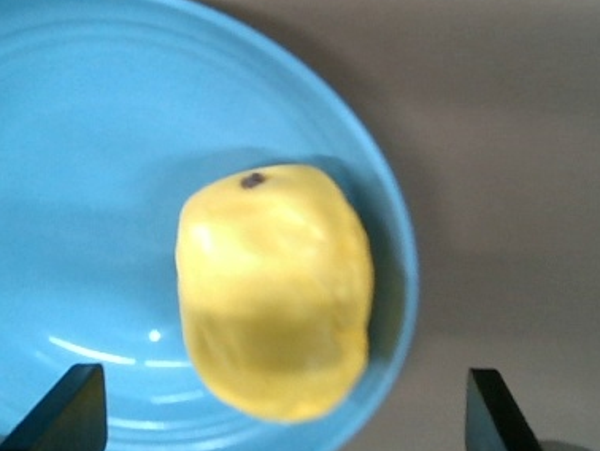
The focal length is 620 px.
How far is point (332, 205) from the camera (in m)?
0.172
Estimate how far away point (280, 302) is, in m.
0.171
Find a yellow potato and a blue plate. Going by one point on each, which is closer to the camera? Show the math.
Yellow potato: at (273, 253), depth ≈ 16.7 cm
Blue plate: at (19, 137), depth ≈ 19.8 cm
Depths: 16.7 < 19.8
Answer: yellow potato
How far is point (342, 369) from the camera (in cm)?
18.6
